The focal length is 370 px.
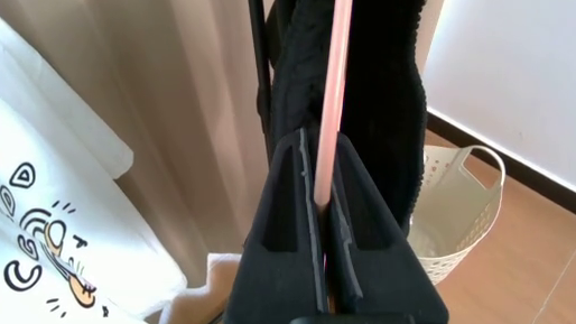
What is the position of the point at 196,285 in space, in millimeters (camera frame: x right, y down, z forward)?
(-286, 390, 1157)

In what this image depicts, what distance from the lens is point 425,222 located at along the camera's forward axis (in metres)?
1.31

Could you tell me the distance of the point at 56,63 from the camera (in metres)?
0.50

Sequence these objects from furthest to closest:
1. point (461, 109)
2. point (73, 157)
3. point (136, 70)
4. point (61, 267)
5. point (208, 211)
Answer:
point (461, 109) → point (208, 211) → point (136, 70) → point (73, 157) → point (61, 267)

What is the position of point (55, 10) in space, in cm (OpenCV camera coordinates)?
(-31.2, -20.4, 48.3)

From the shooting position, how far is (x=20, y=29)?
1.471 ft

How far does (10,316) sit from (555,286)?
1.39 m

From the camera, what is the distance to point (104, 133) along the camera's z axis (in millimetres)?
579

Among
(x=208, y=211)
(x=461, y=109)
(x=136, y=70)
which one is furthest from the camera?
(x=461, y=109)

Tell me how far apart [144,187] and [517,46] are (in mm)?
1195

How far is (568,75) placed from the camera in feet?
3.58

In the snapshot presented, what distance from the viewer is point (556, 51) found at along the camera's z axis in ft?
3.56

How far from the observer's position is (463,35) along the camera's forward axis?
1.29 m

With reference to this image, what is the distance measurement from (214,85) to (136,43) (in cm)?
21.0

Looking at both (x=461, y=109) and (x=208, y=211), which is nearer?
(x=208, y=211)

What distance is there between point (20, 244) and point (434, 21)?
1.37 metres

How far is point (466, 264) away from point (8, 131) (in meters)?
1.28

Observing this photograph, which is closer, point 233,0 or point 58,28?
point 58,28

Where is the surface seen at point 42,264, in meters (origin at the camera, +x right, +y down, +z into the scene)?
(-0.261, 0.109, 0.386)

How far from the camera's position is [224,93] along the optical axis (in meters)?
0.86

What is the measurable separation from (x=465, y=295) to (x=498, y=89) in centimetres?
72.2

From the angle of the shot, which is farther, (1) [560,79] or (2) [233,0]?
(1) [560,79]

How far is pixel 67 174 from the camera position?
50.0 cm
